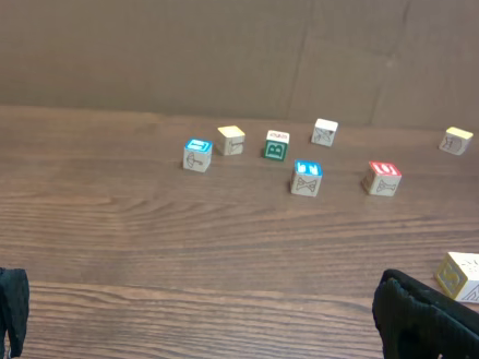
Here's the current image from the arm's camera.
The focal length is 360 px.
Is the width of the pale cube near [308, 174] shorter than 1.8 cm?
no

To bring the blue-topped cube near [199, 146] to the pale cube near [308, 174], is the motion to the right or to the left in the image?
right

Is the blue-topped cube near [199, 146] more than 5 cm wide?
no

